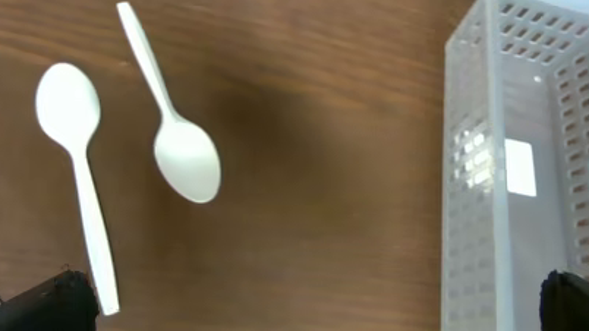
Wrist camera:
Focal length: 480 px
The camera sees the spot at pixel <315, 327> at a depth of 0.305 m.
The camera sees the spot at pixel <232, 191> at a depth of 0.322 m.
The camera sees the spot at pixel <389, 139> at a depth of 0.360 m.
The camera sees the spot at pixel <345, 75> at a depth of 0.371 m.
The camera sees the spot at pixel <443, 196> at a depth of 0.352 m.
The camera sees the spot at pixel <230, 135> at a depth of 0.334 m.
